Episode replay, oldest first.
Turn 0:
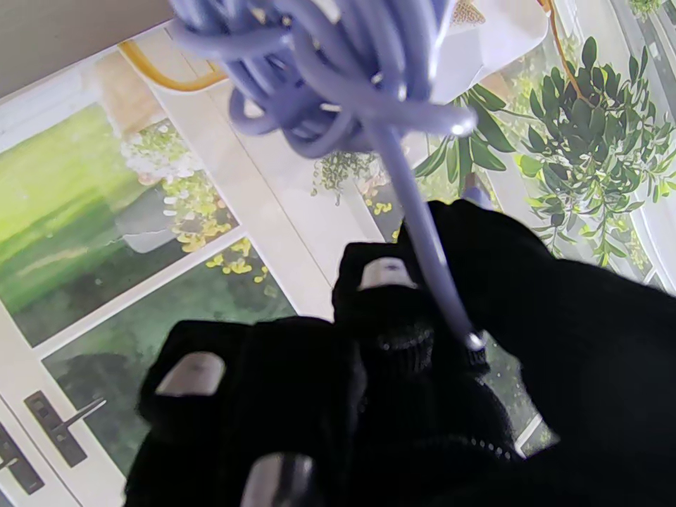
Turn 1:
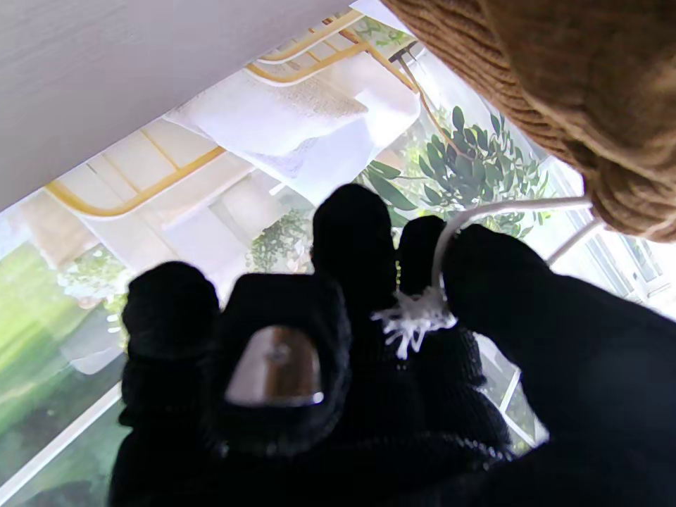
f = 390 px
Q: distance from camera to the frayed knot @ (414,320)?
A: approximately 4.0 in
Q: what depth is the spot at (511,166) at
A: approximately 28.7 in
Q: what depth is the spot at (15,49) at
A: approximately 9.3 in
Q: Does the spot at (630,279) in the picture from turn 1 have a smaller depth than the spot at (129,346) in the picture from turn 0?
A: no
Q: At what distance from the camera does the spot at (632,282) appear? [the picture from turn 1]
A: approximately 35.0 in
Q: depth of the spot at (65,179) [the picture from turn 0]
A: approximately 14.1 in
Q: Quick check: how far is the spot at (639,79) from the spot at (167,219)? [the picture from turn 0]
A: approximately 27.8 in
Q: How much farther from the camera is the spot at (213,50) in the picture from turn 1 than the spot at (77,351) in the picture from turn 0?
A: 2.6 in
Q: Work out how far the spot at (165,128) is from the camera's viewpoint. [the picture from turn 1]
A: approximately 18.4 in
